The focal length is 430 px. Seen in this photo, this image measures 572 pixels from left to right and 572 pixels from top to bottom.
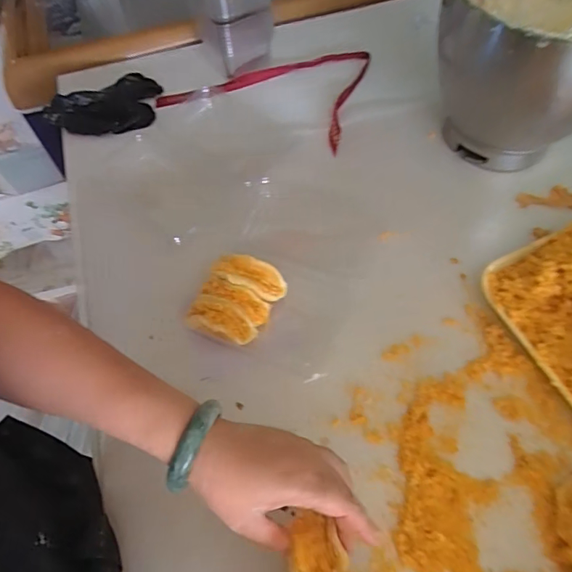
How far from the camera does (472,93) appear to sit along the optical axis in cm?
56.6

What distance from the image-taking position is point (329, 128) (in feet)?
2.152

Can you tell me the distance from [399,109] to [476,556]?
608 mm

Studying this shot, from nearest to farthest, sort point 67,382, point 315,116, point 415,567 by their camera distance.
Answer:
point 67,382 → point 415,567 → point 315,116

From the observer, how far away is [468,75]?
56.4cm

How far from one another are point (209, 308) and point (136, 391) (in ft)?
0.535

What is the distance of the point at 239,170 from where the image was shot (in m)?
0.582

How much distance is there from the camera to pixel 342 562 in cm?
32.6

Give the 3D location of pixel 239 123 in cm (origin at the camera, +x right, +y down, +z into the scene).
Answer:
(-7.1, -24.9, 66.5)

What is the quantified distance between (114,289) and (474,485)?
48.6 centimetres

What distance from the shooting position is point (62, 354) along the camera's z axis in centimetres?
32.2

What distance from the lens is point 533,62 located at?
464 millimetres

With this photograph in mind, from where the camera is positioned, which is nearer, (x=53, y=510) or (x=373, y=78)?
(x=53, y=510)

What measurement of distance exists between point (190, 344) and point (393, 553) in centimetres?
28.5

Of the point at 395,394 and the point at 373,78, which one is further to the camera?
the point at 373,78

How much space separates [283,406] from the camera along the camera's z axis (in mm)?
446

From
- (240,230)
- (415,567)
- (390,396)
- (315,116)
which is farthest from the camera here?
(315,116)

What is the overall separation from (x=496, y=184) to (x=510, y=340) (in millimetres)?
251

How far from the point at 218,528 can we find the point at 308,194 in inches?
16.44

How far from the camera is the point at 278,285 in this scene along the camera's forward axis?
0.498 meters

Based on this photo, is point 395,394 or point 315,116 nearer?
point 395,394

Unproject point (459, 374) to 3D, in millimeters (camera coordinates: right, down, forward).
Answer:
(185, 95, 464)

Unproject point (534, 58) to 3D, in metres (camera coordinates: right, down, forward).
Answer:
(0.263, -0.241, 0.460)
